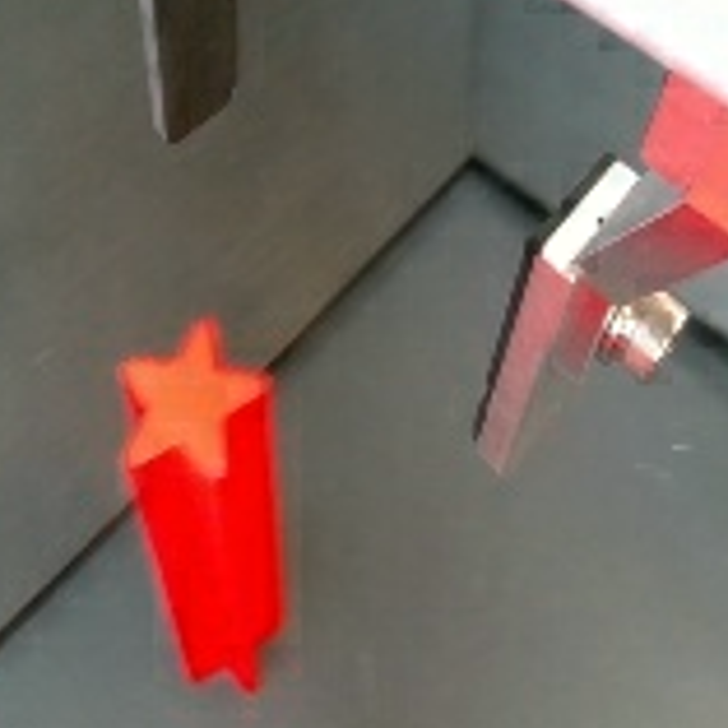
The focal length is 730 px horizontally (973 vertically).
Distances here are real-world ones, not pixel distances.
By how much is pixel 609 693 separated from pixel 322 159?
18.4 centimetres

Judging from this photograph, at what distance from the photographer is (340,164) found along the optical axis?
0.308 metres

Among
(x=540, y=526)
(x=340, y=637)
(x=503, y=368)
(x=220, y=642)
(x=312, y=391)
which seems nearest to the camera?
(x=503, y=368)

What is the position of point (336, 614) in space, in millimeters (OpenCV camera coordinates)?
(-10, 65, 248)

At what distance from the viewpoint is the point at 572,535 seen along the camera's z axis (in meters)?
0.268

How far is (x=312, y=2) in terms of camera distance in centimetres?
29.8

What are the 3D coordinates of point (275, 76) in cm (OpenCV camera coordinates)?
(-3.5, -8.6, 28.9)

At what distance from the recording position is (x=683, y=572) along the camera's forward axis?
264mm

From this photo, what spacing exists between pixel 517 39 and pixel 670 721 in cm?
22.4

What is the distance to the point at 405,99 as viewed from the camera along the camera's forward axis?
328 mm

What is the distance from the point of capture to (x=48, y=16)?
0.238 meters

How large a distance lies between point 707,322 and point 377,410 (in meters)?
0.138

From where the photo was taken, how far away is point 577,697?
240 mm

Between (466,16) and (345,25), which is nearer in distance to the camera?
(345,25)

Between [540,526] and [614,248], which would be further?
[540,526]

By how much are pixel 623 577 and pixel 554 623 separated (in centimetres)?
3.0

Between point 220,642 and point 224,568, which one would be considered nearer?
point 224,568

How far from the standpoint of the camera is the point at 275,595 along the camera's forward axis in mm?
225

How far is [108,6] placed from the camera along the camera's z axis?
250 millimetres

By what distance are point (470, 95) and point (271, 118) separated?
111 mm

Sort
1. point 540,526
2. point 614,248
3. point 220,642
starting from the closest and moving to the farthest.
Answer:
point 614,248 < point 220,642 < point 540,526

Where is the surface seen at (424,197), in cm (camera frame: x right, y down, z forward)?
(2.7, -5.7, 33.7)

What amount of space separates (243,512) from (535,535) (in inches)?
5.01
